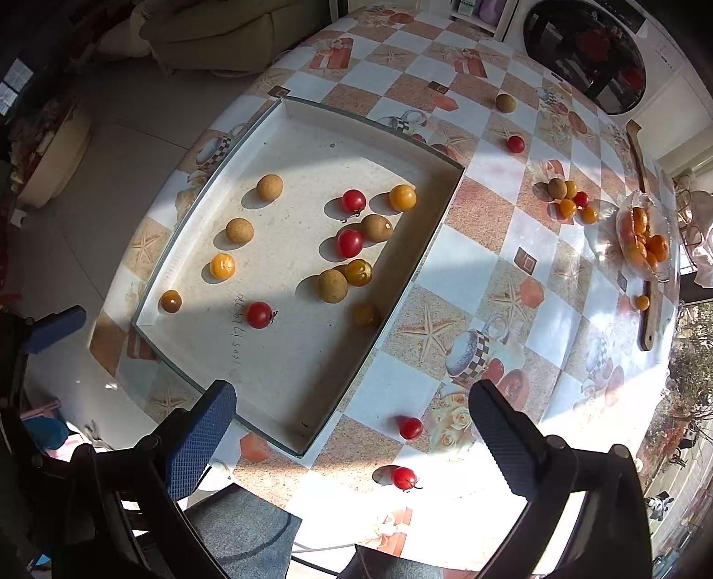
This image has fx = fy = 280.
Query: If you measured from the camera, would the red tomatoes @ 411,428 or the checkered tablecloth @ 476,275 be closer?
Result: the red tomatoes
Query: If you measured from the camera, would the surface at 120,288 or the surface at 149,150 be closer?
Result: the surface at 120,288
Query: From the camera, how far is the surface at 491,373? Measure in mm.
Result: 230 mm
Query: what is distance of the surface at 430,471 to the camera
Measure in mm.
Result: 217 mm
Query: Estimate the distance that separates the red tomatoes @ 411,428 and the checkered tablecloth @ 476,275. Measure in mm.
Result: 150 mm
